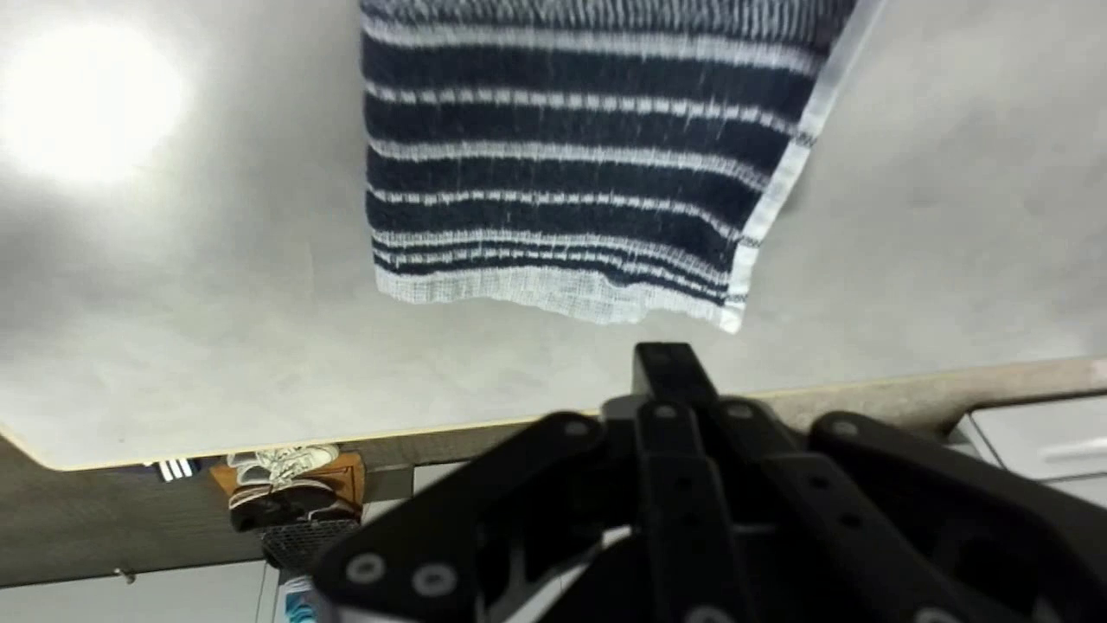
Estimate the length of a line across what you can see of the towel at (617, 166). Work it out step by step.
Actual size ≈ 15.5 cm
Edges: (367, 166), (802, 166)
Size in pixels = 802 - 367 = 435 px
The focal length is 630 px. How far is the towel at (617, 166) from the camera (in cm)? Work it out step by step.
Depth = focal length * actual size / size in pixels = 630 * 15.5 / 435 = 22.4 cm
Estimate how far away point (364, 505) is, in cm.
174.3
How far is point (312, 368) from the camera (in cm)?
32.2
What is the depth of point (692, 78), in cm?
20.8
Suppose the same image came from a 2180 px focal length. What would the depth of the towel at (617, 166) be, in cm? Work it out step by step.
Depth = focal length * actual size / size in pixels = 2180 * 15.5 / 435 = 77.7 cm
